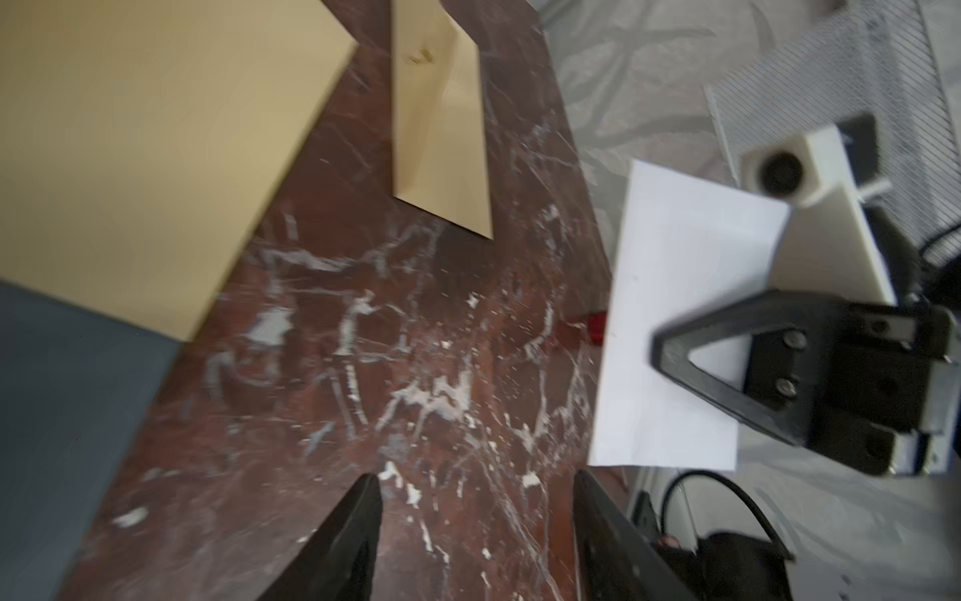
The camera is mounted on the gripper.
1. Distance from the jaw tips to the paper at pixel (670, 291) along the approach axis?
approximately 7.4 centimeters
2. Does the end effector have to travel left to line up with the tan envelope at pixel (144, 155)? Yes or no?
yes
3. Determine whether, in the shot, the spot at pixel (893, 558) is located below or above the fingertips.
below
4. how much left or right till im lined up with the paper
8.6 centimeters to the right
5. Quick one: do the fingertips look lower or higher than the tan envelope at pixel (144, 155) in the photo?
lower
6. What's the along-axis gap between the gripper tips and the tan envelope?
approximately 8.8 centimeters
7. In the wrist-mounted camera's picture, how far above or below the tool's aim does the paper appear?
2.3 centimeters up
